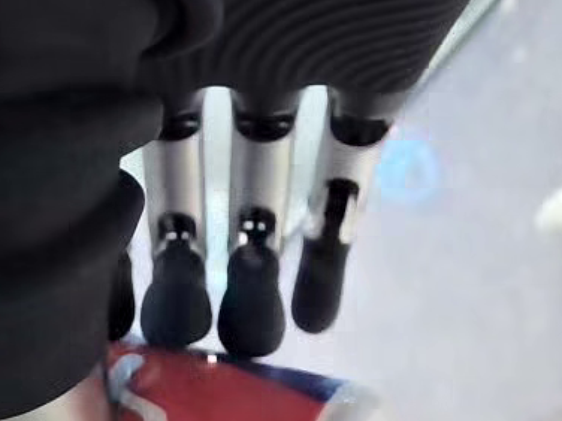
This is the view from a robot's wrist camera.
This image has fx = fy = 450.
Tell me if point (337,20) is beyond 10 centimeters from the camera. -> Nope.
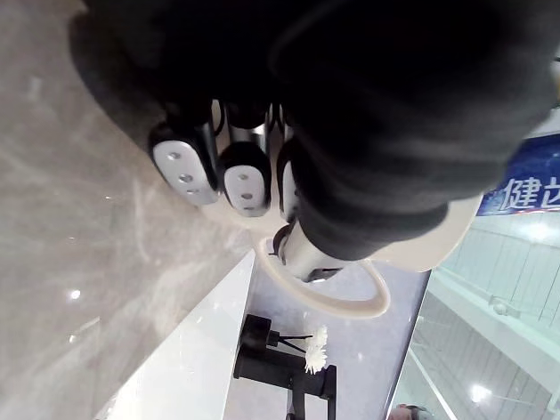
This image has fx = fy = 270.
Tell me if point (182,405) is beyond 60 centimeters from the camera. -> Nope.
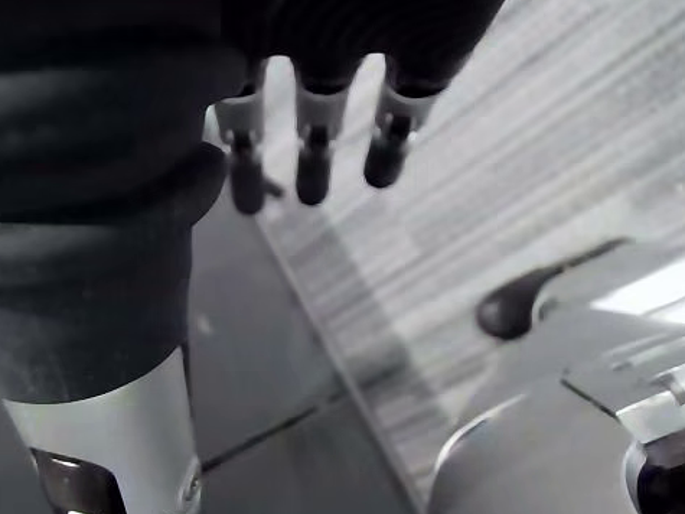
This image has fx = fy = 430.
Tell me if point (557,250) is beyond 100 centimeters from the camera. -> Nope.
